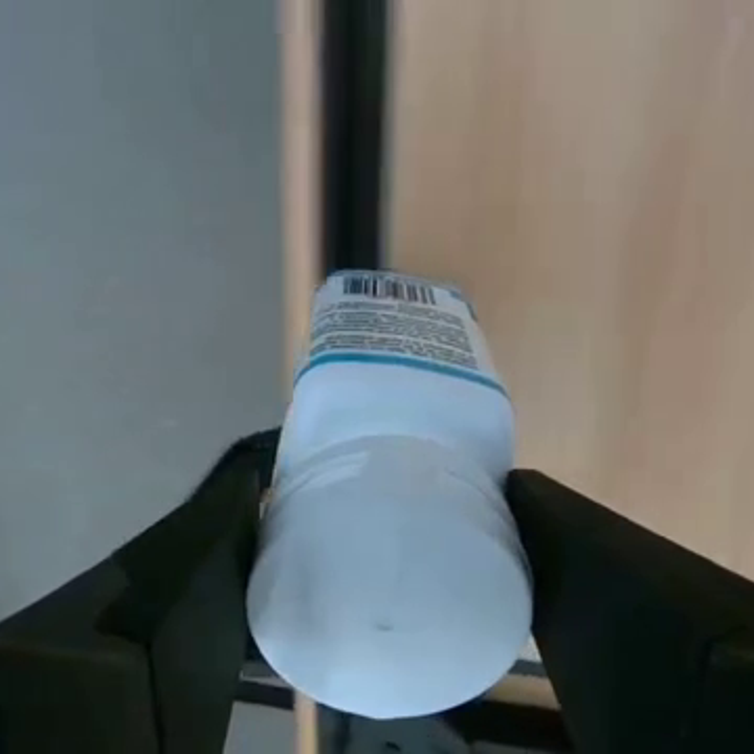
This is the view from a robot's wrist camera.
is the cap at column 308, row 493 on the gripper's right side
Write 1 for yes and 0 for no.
0
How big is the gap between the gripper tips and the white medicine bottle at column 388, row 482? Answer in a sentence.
The gap between the jaw tips and the white medicine bottle at column 388, row 482 is about 24 millimeters.
